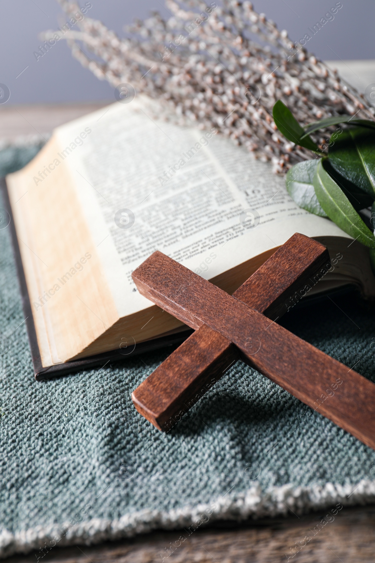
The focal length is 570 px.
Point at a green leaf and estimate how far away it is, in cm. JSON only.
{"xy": [304, 186], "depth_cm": 31.2}
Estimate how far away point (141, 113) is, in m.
0.44
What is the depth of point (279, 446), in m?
0.27
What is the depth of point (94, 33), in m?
0.45
